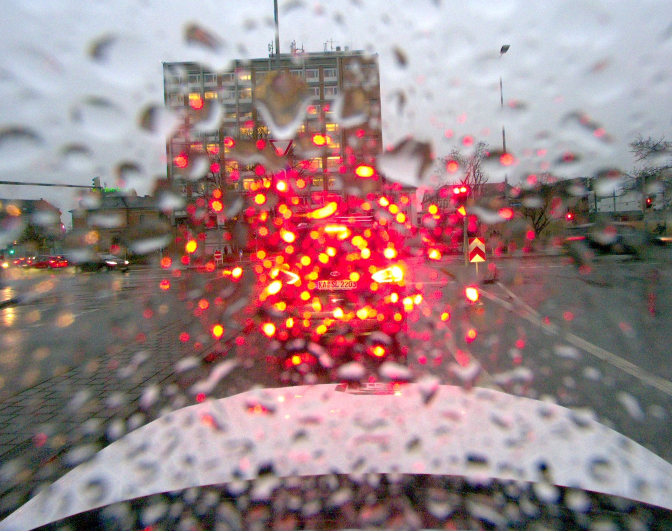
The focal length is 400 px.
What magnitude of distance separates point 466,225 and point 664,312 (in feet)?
19.8

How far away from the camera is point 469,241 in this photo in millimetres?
12186

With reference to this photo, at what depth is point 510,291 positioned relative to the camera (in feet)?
32.4

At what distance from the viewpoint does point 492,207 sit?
1476cm

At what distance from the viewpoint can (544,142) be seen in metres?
13.7

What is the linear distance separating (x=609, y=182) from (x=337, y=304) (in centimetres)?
7995

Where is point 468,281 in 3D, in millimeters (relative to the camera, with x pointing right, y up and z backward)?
(4178, -502, -12224)

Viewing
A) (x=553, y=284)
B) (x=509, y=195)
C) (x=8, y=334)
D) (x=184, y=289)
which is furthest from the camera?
(x=184, y=289)

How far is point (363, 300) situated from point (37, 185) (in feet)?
82.7

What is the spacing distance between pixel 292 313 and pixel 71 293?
60.1 m

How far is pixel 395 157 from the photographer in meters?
15.3

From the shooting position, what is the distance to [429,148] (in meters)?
15.0

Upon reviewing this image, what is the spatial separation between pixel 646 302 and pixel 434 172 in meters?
9.01

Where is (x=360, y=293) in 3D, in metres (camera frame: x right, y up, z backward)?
(0.31, -0.33, -4.84)

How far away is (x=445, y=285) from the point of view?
40.9 feet

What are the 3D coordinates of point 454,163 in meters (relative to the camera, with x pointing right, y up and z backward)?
(4.70, 3.95, -14.95)

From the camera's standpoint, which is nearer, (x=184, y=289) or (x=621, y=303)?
(x=621, y=303)

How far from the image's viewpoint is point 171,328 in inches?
256

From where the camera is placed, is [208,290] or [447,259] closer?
[447,259]

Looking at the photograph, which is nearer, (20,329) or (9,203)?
(20,329)

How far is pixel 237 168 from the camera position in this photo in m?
12.5

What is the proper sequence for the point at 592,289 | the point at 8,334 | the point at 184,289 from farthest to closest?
the point at 184,289, the point at 592,289, the point at 8,334

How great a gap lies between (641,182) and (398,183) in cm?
1756
